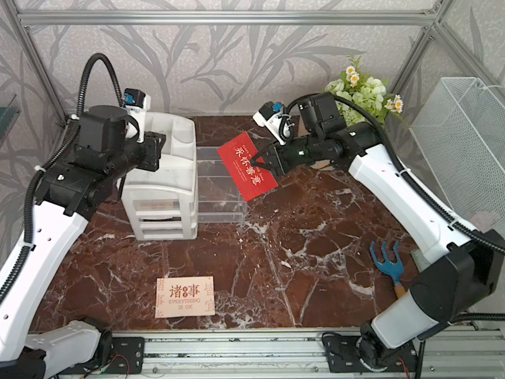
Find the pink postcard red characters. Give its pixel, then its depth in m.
(176, 296), 0.836 m
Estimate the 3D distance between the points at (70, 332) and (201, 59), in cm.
81.8
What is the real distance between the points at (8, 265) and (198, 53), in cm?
82.8
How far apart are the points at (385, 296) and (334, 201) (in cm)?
27.6
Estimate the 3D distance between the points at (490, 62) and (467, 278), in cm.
64.2
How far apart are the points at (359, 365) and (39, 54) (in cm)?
119.1
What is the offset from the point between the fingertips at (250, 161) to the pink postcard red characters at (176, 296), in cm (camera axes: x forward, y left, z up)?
6.3, 17.6, -33.9
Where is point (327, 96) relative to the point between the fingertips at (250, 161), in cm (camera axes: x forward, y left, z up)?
-15.7, -12.2, 12.7
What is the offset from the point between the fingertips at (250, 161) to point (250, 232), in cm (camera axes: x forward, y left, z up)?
17.7, -2.2, -20.9
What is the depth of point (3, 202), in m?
0.932
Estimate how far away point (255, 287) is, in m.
0.850
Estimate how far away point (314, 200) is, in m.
1.010
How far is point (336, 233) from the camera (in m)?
0.941
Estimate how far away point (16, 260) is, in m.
0.416
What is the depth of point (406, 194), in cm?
48.8
